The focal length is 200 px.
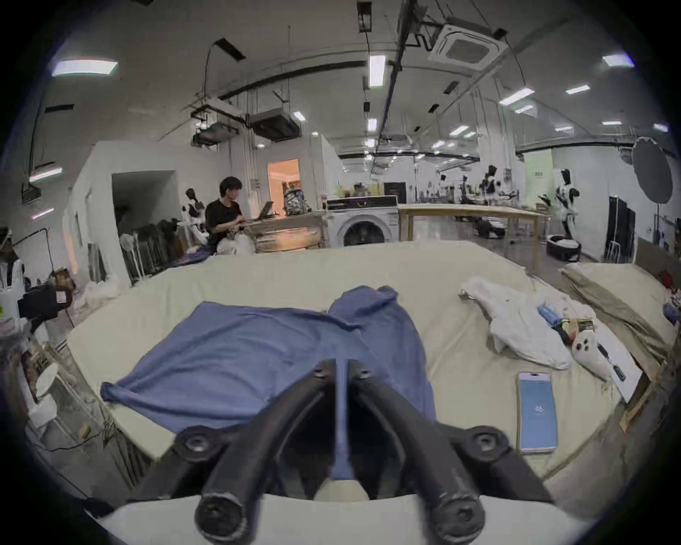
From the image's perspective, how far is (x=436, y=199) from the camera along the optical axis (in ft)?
24.311

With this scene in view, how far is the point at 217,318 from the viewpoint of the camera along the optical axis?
51.2cm

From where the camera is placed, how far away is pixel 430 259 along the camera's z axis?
0.823m

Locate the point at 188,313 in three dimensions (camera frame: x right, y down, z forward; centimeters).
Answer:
(-51.1, 13.6, 54.3)

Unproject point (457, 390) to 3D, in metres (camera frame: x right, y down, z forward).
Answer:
(0.187, 0.188, 0.253)

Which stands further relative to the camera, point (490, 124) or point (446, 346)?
point (490, 124)

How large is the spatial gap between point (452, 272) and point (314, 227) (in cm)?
145.8

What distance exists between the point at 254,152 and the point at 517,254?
7843 mm

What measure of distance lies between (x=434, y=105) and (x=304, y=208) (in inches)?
365.52

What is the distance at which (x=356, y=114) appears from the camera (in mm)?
6813

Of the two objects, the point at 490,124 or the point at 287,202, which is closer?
the point at 287,202

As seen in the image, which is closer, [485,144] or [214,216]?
[214,216]

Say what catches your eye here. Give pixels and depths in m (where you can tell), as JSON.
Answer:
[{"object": "phone", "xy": [536, 412]}, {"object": "white garment", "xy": [516, 323]}, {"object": "game controller", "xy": [586, 350]}, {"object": "shirt", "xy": [257, 350], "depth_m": 0.394}]

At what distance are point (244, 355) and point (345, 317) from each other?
246mm

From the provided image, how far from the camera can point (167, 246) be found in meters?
3.789

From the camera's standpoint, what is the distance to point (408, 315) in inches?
17.26

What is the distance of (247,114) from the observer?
445.1 centimetres

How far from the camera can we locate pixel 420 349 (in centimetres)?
33.6
